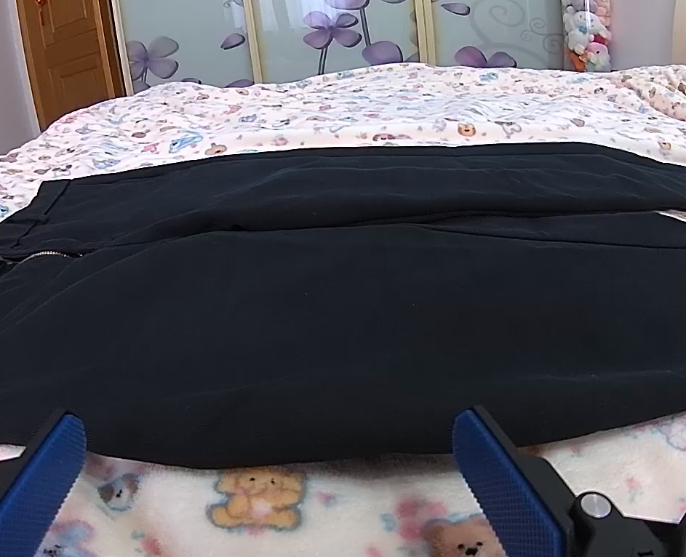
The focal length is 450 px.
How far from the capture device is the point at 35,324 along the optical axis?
0.196m

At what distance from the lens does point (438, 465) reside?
14.0 cm

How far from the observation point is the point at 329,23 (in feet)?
6.520

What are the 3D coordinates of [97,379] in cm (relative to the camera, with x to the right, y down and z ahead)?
(-10.3, 4.3, 16.5)

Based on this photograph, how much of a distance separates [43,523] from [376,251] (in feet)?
0.722

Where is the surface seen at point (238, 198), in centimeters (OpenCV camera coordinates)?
(-7.3, -5.7, 30.9)

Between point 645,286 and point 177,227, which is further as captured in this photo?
point 177,227

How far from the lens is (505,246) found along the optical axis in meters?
0.268

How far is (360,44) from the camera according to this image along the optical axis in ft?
6.704

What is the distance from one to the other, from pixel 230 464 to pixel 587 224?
0.966ft

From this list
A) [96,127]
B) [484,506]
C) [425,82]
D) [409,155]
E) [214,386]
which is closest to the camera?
[484,506]

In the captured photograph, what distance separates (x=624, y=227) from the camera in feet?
0.957

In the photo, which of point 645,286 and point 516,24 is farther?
point 516,24

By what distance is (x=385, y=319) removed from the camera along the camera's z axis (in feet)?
0.689

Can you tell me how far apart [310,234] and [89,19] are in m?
3.084

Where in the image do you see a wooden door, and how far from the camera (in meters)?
[60,17], 2.307 meters

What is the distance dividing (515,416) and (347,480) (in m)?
0.064

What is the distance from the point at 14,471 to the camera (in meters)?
0.065
